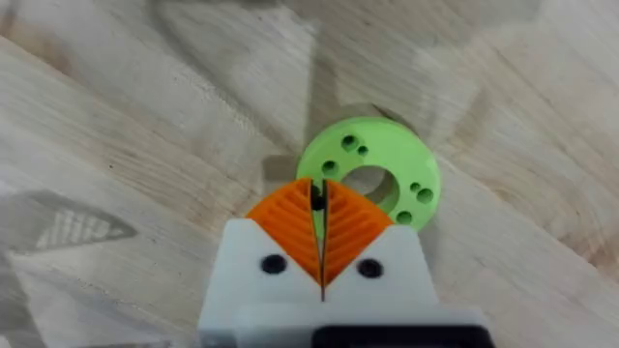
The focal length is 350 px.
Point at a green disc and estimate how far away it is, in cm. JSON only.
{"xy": [364, 141], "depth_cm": 20.1}
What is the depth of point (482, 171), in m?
0.231
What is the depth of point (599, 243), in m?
0.252
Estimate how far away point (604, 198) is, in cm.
23.9
